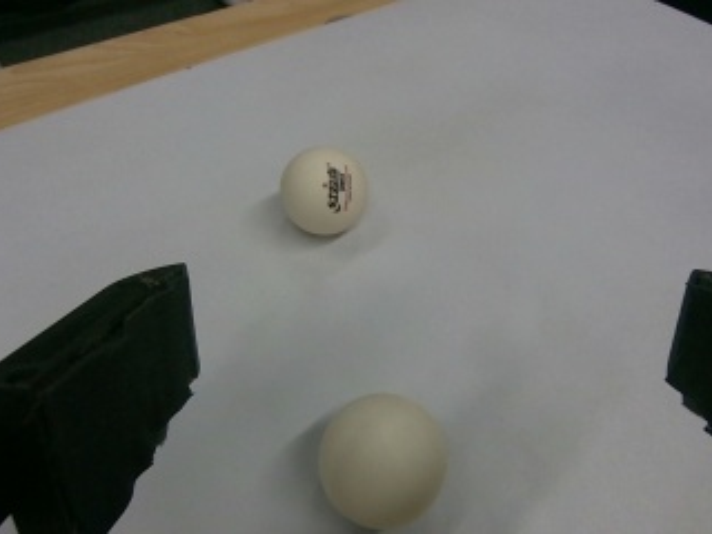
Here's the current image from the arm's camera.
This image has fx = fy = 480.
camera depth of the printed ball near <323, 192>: 20.8 centimeters
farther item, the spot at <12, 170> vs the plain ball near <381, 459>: the spot at <12, 170>
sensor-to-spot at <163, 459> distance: 17.0 centimeters
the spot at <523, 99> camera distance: 31.8 centimeters
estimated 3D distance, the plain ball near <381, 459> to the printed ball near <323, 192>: 11.4 centimeters
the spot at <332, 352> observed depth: 19.7 centimeters
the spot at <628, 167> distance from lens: 28.1 centimeters
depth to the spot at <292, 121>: 28.9 centimeters
